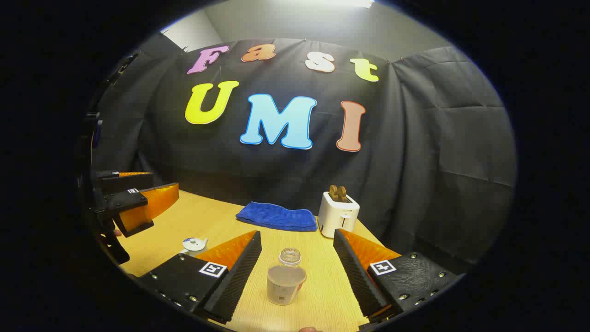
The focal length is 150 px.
Operator: Give the 3D distance separating pixel (x=268, y=131) and pixel (x=190, y=151). (Unit: centimetres) Just the number.
Robot: 44.8
Operator: For pixel (x=228, y=114) and pixel (x=275, y=255), whose distance to the camera is larger?
Robot: pixel (x=228, y=114)
Operator: What's the z-distance of pixel (x=268, y=131) from the camera in centimetres? Just the number.
Robot: 63.6
Operator: Tell me the distance from the viewpoint to pixel (x=240, y=87). (Unit: centimetres) Just the number.
Robot: 62.2
Operator: Please tell me the depth of pixel (x=190, y=151) as seen from the camera. (Unit: centimetres) Just the number.
Robot: 62.4
Operator: How far away does pixel (x=381, y=192) sit from the point where this was shot in centimetres? Just the number.
Robot: 65.9
